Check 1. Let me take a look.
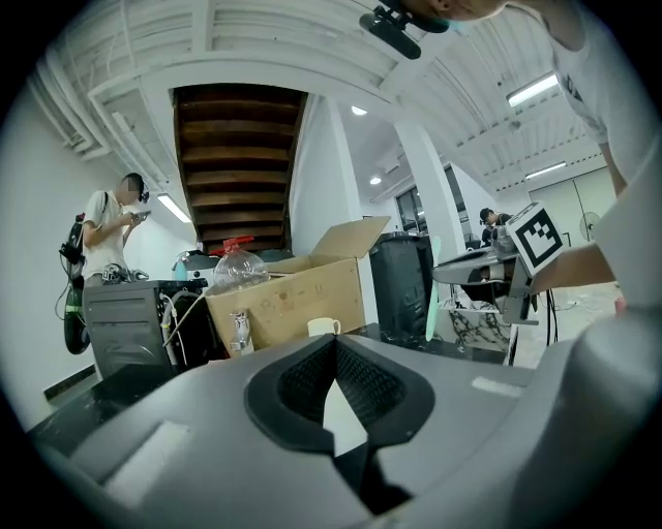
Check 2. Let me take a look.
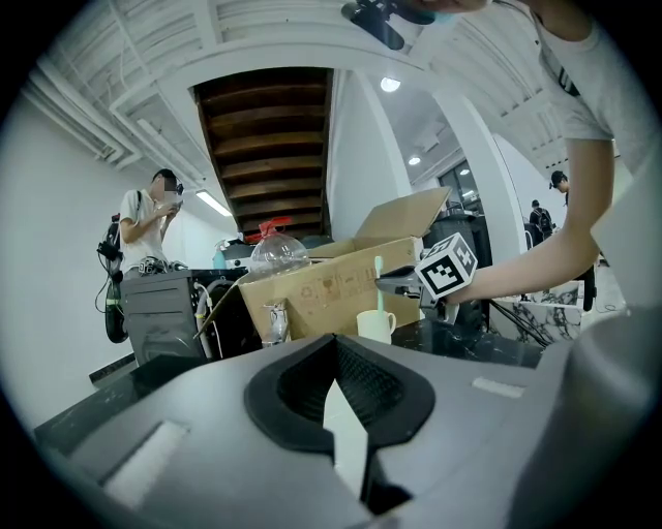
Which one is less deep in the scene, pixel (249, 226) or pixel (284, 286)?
Pixel (284, 286)

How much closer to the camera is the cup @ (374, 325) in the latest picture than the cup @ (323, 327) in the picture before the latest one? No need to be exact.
0.09 metres

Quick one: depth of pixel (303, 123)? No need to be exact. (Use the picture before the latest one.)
1.45 metres

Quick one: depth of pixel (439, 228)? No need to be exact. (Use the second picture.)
0.85 metres

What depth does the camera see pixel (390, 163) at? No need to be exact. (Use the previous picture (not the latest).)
4.97 metres

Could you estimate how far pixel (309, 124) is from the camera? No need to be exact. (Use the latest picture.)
1.25 metres

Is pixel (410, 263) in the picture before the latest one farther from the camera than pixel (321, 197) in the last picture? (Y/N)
N

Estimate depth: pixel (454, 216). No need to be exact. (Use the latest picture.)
0.81 metres

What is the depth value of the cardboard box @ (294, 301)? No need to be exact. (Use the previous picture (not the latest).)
0.50 metres

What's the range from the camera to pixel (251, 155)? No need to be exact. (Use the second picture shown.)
1.34 metres

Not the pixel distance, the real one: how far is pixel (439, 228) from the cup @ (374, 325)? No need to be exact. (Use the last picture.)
0.81 metres

